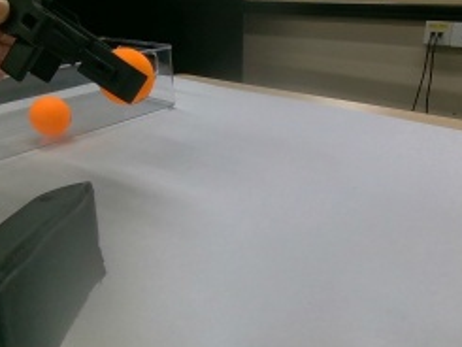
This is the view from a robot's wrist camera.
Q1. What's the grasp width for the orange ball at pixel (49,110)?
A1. 0.038 m

